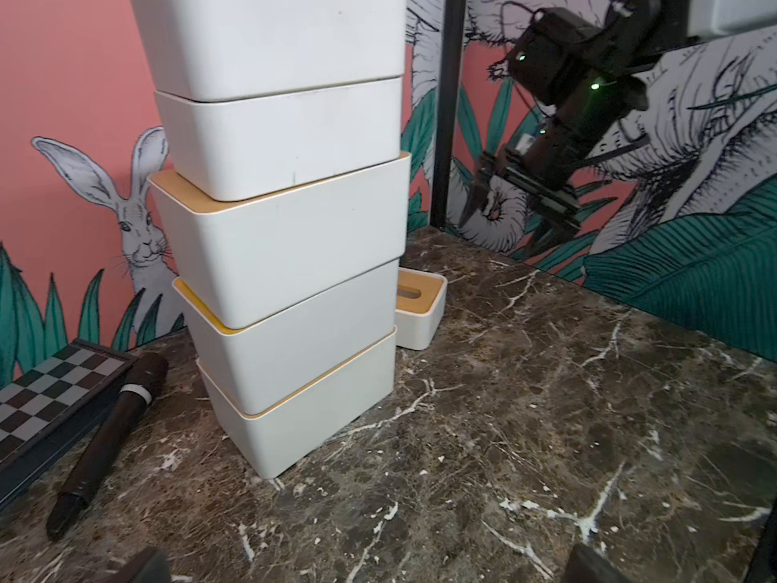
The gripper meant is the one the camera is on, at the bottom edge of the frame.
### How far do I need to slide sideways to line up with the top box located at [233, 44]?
Left 77 millimetres.

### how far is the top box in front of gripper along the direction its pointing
231 millimetres.

